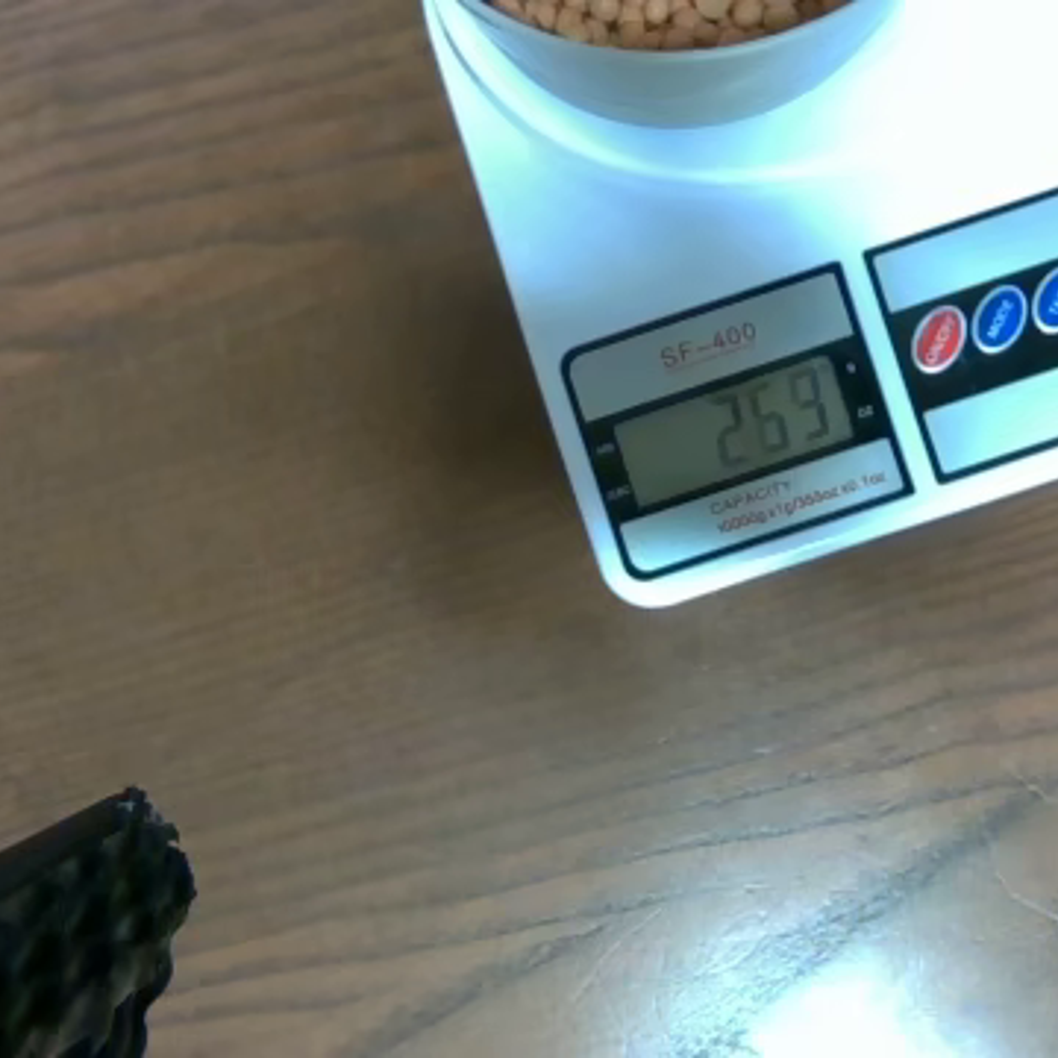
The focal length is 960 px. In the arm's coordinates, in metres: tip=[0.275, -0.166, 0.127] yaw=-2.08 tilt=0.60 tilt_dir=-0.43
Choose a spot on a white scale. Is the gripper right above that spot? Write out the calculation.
White scale: at (862, 383)
Where the gripper would land: (655, 752)
Offset right in the image ≈ 0.046 m
Offset up in the image ≈ 0.084 m
Image right, in the arm's axes = (cos(yaw), sin(yaw)) = (cos(-2.08), sin(-2.08)) = (-0.487, -0.873)
Image up, in the arm's axes = (-sin(yaw), cos(yaw)) = (0.873, -0.487)
Move = offset right × image right + offset up × image up = 0.046 × (-0.487, -0.873) + 0.084 × (0.873, -0.487) = (0.051, -0.081) m
Target = tip + move = (0.275, -0.166) + (0.051, -0.081) = (0.326, -0.247) m
Distance to move = √(0.051² + (-0.081)²) = 0.096 m
Lined up (within 0.02 m)? 0.096 ≥ 0.02, so no
